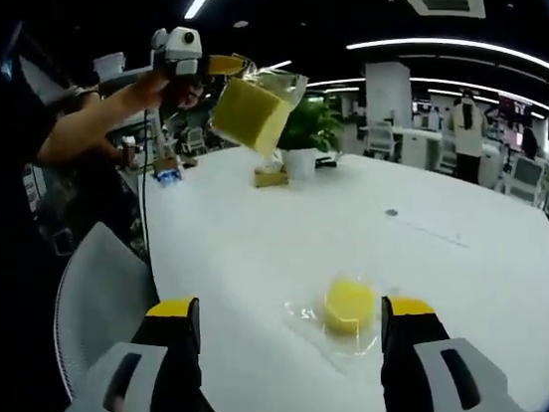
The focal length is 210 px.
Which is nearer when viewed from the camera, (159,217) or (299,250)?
(299,250)

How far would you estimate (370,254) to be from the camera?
39.5 cm

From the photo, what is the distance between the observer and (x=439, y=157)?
2.322 m

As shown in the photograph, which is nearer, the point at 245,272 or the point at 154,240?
the point at 245,272

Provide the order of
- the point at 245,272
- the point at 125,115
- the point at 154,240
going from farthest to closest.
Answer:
the point at 154,240 > the point at 245,272 > the point at 125,115

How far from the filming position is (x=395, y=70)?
392.6 cm

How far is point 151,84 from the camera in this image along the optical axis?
255 millimetres

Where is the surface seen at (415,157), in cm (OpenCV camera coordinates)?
(197.5, -69.4, 244.2)

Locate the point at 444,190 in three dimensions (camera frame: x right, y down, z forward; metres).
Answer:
(0.659, -0.063, 0.626)

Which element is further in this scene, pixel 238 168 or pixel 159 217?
pixel 238 168

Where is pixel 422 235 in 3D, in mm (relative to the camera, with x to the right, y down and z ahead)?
(355, 71, 415)

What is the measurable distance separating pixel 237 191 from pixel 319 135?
1.268 feet

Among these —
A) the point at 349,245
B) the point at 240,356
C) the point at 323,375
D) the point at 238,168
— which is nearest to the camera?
the point at 323,375

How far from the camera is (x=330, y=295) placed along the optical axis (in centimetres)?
27.3

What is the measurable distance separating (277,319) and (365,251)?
0.235m

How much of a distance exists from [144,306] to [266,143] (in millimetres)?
370

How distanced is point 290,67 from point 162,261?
5942mm

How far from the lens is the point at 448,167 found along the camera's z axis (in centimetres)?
216.7

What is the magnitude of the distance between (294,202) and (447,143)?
111.54 inches

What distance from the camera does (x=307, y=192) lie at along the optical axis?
0.728m

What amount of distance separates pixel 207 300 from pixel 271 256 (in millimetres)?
163

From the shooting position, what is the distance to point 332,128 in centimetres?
78.2

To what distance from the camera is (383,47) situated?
11.112 ft
